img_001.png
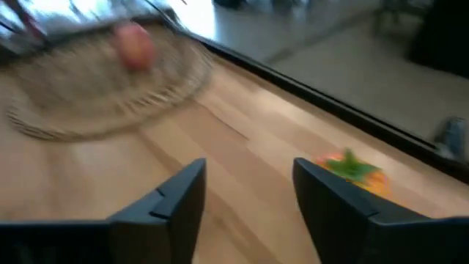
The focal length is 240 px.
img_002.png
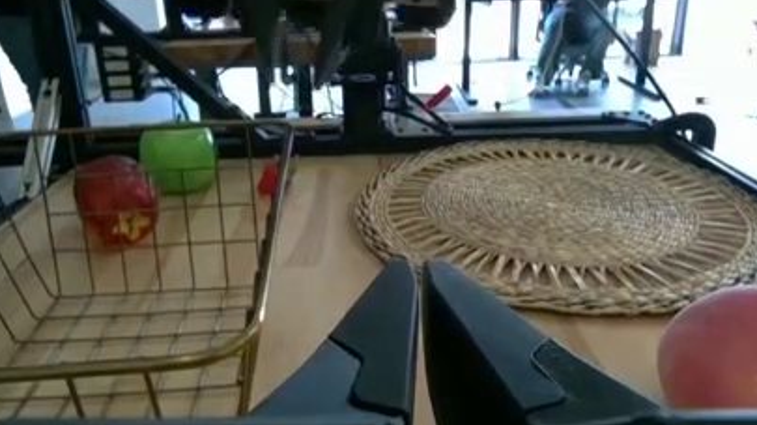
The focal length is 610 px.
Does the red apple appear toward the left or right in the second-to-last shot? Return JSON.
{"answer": "left"}

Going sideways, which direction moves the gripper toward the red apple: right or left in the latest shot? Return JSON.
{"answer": "right"}

